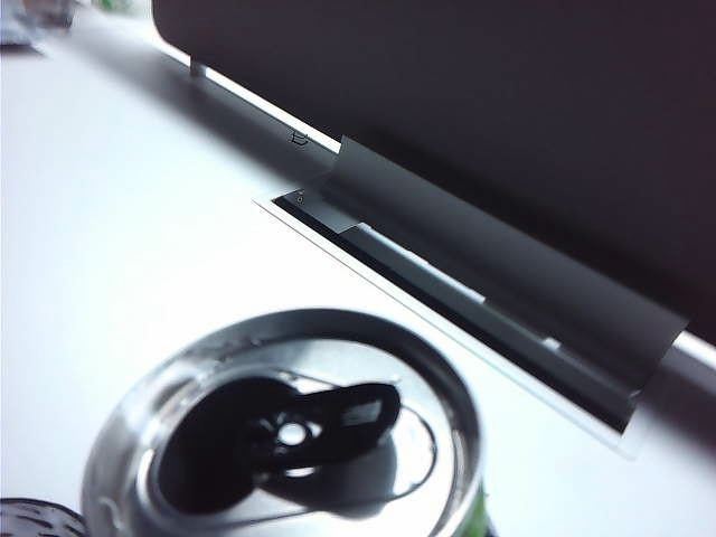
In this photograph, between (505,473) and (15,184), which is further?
(15,184)

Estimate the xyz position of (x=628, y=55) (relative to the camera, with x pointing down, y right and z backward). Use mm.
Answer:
(-151, 188, -365)

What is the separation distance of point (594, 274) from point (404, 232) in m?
0.180

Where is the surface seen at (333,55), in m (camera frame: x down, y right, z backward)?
(-0.223, -0.032, -0.537)

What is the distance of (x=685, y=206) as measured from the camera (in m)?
0.378

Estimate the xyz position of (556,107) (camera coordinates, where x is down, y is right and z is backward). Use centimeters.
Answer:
(-12.8, 15.4, -41.0)

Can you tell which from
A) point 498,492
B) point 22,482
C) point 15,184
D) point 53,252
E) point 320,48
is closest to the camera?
point 22,482

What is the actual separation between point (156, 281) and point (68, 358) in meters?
0.087

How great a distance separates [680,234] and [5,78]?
2.415ft

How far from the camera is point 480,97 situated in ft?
1.472

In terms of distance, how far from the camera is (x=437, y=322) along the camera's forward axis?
41.7 centimetres

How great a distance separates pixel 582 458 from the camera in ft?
1.114

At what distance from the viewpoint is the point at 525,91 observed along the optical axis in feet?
1.382

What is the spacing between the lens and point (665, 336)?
40.2 cm

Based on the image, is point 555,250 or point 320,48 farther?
point 320,48

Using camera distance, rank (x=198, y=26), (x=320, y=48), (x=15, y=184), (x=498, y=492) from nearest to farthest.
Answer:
(x=498, y=492) < (x=15, y=184) < (x=320, y=48) < (x=198, y=26)

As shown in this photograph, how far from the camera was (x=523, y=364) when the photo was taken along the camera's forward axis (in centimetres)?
39.8

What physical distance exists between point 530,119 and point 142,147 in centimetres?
39.7

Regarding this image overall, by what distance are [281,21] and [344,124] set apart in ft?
0.434

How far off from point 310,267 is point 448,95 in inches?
7.98

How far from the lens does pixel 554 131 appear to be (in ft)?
1.375

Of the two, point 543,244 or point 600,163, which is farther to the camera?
point 543,244

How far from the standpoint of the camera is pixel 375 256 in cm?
47.1
